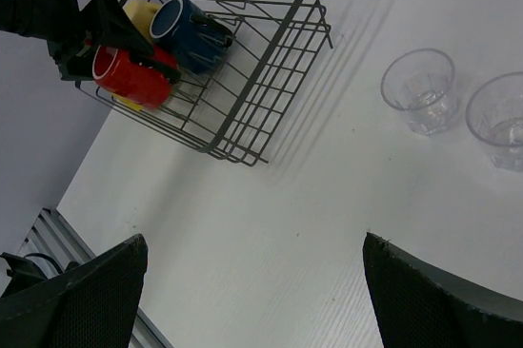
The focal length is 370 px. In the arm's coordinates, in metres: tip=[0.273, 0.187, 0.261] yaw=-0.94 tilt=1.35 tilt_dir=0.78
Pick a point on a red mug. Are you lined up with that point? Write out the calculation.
Red mug: at (136, 79)
Where the gripper would land if lowered vertically: (405, 310)
Error right in the picture: about -0.266 m
Error up in the picture: about 0.306 m
Picture right, in the arm's axes = (cos(yaw), sin(yaw)) = (cos(-0.94), sin(-0.94)) = (0.590, -0.808)
Picture up, in the arm's axes = (-sin(yaw), cos(yaw)) = (0.808, 0.590)
Move = error right * picture right + error up * picture up = -0.266 * (0.590, -0.808) + 0.306 * (0.808, 0.590) = (0.090, 0.395) m
New position = tip + move = (0.273, 0.187) + (0.090, 0.395) = (0.363, 0.582) m
Distance to move = sqrt(0.090^2 + 0.395^2) = 0.405 m
Lined up (within 0.02 m)? 0.405 >= 0.02, so no
